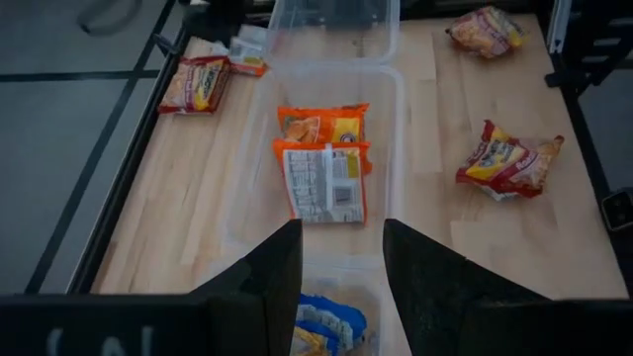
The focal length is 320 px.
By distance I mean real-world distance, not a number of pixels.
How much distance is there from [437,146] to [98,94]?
2.250m

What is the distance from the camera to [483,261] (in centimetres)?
42.6

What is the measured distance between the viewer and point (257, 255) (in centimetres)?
7.7

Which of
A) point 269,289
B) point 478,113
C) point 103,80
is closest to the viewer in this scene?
point 269,289

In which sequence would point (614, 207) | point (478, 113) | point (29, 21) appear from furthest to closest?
point (29, 21) → point (478, 113) → point (614, 207)

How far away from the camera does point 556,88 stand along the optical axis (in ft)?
1.760

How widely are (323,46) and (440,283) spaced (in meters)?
0.657

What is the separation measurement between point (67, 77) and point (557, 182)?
2.738 meters

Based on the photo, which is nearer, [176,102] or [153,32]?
[176,102]

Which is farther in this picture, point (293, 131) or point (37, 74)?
point (37, 74)

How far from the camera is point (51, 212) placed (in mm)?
1655

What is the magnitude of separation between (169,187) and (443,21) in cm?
61.9

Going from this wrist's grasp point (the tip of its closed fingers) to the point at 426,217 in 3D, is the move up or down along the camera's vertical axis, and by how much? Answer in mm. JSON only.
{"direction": "down", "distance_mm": 34}

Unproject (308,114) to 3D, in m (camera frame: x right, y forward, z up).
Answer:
(-0.014, 0.443, 0.092)

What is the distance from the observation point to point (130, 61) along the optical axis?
2130mm

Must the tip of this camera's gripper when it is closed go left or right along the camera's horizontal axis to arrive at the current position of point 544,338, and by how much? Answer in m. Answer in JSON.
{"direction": "right", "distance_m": 0.019}

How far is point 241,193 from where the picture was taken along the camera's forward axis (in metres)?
0.371

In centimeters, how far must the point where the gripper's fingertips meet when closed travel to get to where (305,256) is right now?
22.5

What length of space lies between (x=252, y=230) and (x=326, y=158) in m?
0.126

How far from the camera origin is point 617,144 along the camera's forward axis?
0.476 metres

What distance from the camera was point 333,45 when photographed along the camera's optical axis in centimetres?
65.2

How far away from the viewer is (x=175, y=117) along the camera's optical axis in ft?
2.044

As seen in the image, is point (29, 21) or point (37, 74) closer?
point (37, 74)

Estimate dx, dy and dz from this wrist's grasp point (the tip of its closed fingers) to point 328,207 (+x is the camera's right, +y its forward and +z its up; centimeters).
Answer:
(0.4, 33.0, -1.7)

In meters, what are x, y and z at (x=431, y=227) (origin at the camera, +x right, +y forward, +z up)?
(0.162, 0.456, -0.067)

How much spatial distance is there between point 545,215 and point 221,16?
574mm

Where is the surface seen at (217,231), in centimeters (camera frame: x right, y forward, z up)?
(-15.8, 49.7, -8.0)
